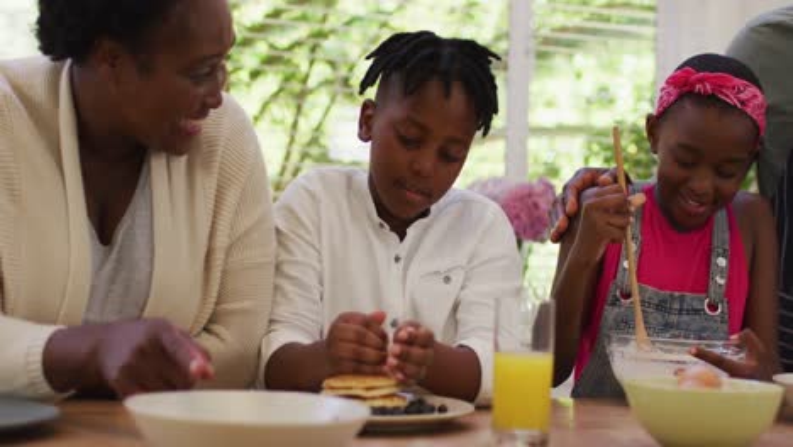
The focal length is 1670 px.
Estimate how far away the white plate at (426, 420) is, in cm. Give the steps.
Edges: (364, 429), (465, 401)
Real size ≈ 10.9 cm
Apparent size = √((465 - 364)² + (429 - 401)²) = 105 px
Depth = focal length × real size / apparent size = 1670 × 10.9 / 105 = 173.4 cm
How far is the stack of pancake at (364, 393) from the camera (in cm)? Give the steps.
Edges: (321, 392), (407, 395)
Real size ≈ 9.4 cm
Apparent size = √((407 - 321)² + (395 - 392)²) = 86 px
Depth = focal length × real size / apparent size = 1670 × 9.4 / 86 = 182.5 cm
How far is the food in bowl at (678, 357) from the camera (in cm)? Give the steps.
Edges: (611, 369), (741, 349)
Real size ≈ 15.2 cm
Apparent size = √((741 - 611)² + (369 - 349)²) = 132 px
Depth = focal length × real size / apparent size = 1670 × 15.2 / 132 = 192.3 cm
